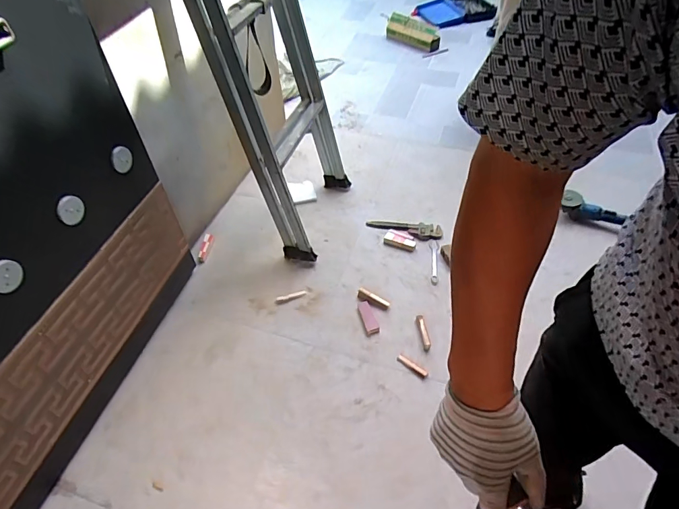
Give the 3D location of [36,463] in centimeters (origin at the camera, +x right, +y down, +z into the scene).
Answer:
(-72.0, 49.7, 102.7)

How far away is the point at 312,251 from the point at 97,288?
2.330 feet

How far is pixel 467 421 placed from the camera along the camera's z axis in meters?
0.423

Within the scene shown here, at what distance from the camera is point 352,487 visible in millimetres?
1114

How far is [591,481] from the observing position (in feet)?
3.383

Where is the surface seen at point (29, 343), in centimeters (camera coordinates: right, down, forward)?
(-68.0, 19.4, 95.0)

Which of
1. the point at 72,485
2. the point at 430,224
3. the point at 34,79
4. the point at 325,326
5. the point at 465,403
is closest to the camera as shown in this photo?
the point at 465,403

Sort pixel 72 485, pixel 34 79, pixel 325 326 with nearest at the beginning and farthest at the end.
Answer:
pixel 34 79, pixel 72 485, pixel 325 326

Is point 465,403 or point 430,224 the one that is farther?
point 430,224

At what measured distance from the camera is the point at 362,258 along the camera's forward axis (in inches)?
63.84

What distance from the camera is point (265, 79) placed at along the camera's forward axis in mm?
1380

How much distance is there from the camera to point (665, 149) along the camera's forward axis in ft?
0.749

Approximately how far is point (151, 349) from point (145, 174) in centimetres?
52.6

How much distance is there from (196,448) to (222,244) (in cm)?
72.5

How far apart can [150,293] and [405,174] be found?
3.840ft

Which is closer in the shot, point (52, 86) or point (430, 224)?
point (52, 86)

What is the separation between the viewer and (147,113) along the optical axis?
1.250 meters

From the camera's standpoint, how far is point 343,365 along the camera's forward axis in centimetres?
133.3

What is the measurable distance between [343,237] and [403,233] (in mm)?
233

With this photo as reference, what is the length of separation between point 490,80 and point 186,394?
1.217 meters

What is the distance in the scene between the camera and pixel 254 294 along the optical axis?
150.2 cm

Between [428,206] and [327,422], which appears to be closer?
[327,422]

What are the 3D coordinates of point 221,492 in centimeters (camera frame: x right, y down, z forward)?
(-30.1, 60.6, 110.0)
